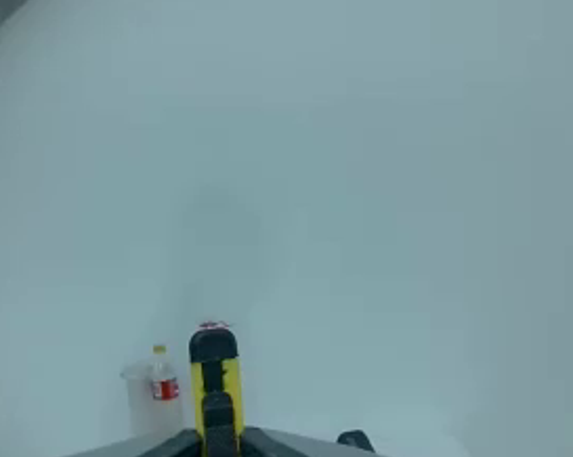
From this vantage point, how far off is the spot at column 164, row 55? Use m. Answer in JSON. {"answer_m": 0.851}
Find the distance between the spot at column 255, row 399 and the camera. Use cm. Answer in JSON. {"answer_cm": 68.4}
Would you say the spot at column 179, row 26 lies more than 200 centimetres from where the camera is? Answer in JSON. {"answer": false}
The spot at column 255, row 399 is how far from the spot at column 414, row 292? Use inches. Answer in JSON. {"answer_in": 17.2}
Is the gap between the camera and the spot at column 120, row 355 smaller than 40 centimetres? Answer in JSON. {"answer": false}
